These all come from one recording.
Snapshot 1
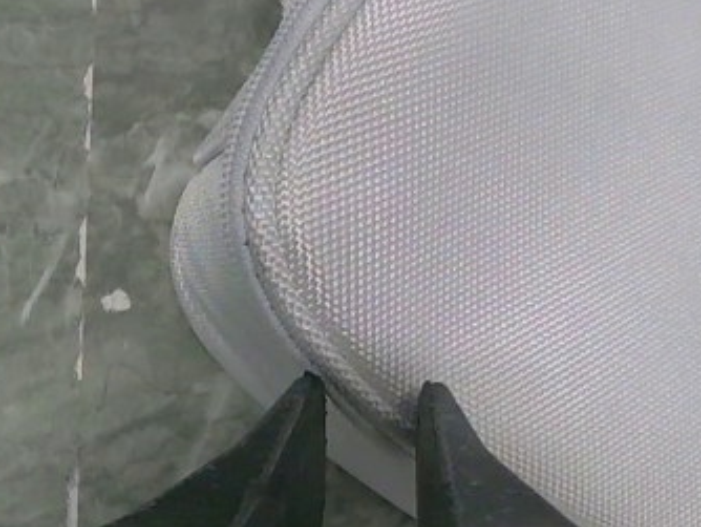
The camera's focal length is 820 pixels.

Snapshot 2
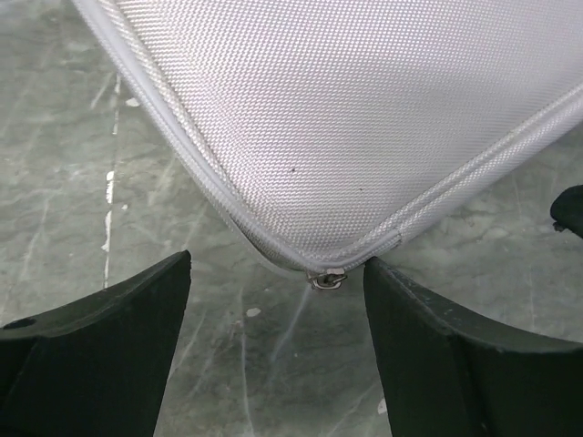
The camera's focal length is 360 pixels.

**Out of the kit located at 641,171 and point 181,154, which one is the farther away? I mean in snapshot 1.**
point 181,154

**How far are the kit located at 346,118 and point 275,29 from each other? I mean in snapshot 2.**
4.0 centimetres

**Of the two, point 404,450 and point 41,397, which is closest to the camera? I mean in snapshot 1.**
point 404,450

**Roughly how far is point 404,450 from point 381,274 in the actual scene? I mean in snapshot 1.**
3.3 centimetres

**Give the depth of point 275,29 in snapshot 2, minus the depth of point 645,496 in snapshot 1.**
-4.1 centimetres

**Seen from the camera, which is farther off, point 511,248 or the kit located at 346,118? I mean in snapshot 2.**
point 511,248

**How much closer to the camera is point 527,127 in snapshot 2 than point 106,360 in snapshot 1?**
5.2 centimetres

